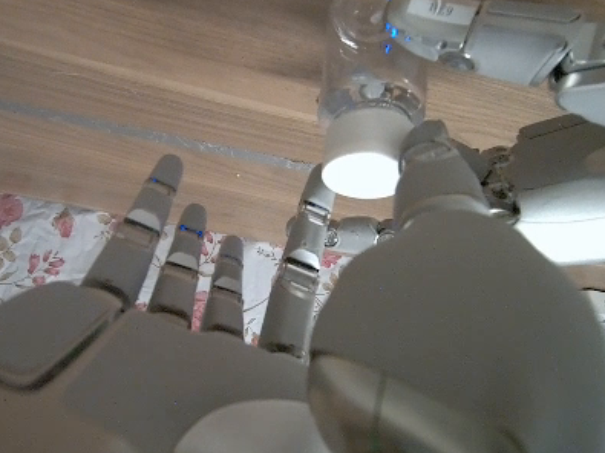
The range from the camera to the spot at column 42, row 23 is 24.8 cm.
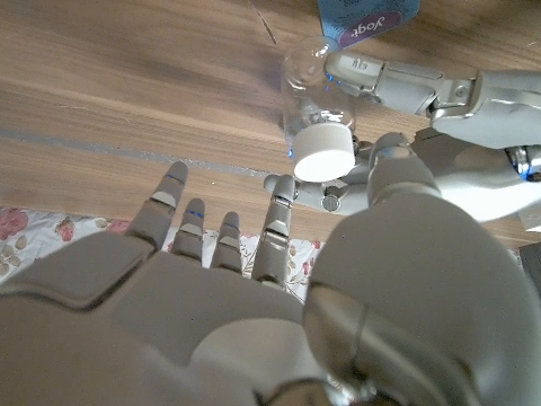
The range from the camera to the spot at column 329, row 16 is 19.9 cm.
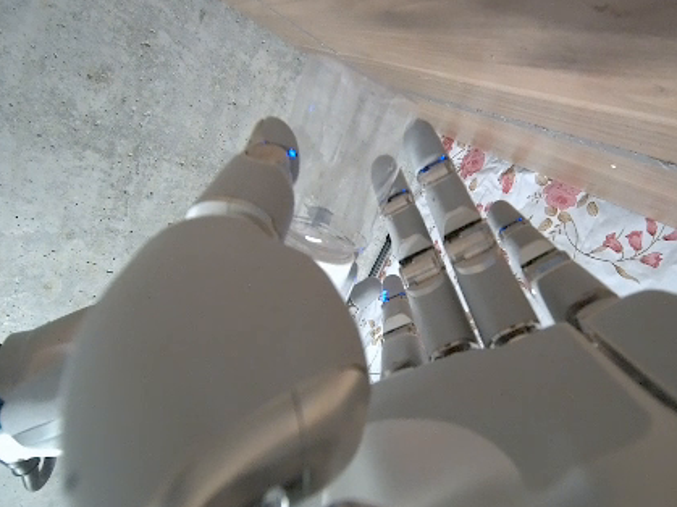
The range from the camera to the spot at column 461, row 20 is 20.1 cm.
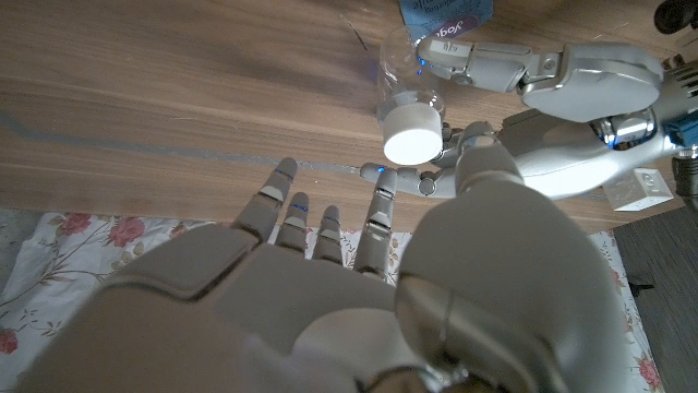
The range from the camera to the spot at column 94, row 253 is 48.6 cm.
